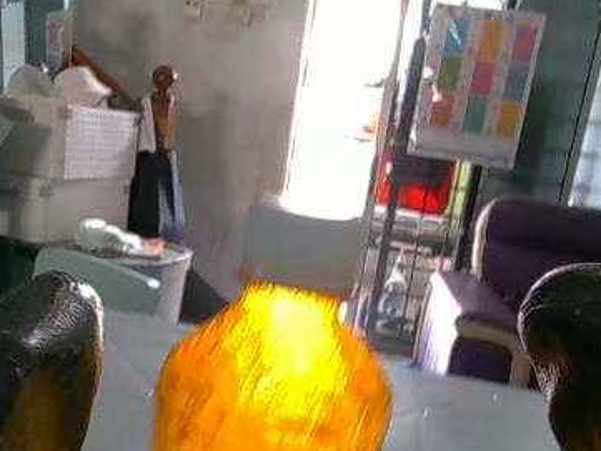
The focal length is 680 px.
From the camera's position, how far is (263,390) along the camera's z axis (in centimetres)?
12.5

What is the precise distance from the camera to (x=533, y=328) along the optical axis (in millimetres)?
96

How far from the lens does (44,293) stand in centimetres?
8.6

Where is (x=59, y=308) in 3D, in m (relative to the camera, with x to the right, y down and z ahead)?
(-0.031, 0.011, 0.084)

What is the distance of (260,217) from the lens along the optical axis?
0.454 ft

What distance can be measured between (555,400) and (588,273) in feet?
0.06

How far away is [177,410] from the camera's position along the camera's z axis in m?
0.13

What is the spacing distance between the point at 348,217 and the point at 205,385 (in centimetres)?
4.5

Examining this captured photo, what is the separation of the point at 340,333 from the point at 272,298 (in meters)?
0.02

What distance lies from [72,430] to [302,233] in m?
0.07

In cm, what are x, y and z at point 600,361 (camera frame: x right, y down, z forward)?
(3.5, 1.6, 8.0)

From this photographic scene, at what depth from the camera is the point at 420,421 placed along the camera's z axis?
0.56m

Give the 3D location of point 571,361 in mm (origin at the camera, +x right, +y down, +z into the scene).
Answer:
(34, 17, 85)

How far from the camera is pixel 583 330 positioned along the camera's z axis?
0.274 feet

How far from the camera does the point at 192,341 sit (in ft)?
0.45

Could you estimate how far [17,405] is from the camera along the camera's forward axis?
0.206 ft
